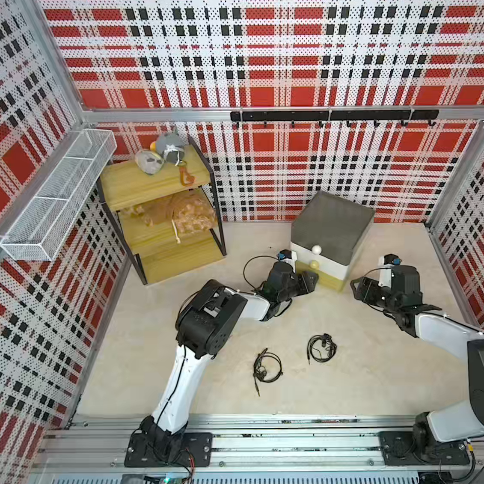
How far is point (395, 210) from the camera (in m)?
1.245
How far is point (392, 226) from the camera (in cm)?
125.7
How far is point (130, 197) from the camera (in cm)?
82.4
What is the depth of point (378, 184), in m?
1.161
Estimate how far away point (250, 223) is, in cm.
128.9
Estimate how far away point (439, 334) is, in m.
0.599
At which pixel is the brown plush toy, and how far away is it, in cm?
(190, 212), 89.9 cm
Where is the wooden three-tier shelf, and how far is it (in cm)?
(166, 226), 96.8 cm
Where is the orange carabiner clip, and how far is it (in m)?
(191, 180), 0.870 m
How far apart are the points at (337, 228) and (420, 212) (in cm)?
50.8
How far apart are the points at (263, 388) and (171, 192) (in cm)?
58.7
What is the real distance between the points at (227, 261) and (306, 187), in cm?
40.3
